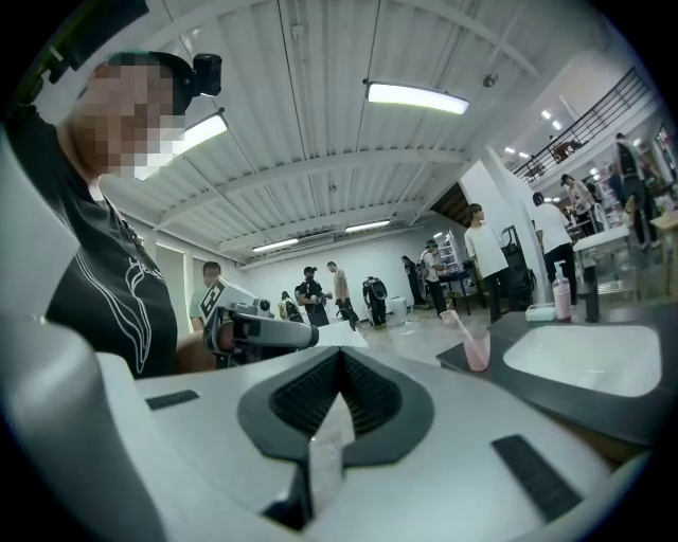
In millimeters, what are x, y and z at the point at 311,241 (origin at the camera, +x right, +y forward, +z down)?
(-769, 4360, -739)

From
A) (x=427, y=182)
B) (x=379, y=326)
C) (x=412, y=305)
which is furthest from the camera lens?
(x=412, y=305)

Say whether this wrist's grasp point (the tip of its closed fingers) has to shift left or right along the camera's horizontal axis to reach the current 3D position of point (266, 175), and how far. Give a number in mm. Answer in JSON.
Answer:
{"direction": "left", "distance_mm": 947}

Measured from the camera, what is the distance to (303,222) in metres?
3.481

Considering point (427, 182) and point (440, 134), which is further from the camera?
point (427, 182)

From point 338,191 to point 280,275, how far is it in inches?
114.84

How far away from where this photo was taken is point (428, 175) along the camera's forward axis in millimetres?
2672

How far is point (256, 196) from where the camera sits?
89.07 inches

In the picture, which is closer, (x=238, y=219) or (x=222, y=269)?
(x=238, y=219)

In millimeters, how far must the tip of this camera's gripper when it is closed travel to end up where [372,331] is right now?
3688

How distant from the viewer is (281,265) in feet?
14.709

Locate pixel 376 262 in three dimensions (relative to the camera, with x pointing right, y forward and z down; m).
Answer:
(1.077, 4.559, -0.185)

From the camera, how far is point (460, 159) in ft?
6.584

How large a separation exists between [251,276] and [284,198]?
2906 millimetres

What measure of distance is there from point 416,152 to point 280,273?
4275 millimetres

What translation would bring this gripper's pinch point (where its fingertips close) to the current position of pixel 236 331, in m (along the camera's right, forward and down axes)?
(-0.117, 0.059, 0.024)

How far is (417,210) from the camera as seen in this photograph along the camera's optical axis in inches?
150.30

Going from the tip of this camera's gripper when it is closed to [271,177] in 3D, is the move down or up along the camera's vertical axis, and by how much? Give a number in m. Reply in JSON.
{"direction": "up", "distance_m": 1.229}

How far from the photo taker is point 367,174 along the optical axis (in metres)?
2.433

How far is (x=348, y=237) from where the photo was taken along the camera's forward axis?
4509mm

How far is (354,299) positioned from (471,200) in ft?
12.060

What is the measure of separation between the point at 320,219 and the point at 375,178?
1.505 metres

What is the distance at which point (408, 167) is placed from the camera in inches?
94.80

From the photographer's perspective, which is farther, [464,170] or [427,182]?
[427,182]

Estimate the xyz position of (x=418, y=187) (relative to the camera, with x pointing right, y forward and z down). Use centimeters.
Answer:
(176.8, 311.7, -179.6)

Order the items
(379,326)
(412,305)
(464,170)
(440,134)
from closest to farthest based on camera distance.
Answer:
(440,134), (464,170), (379,326), (412,305)

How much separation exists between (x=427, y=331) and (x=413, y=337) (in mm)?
279
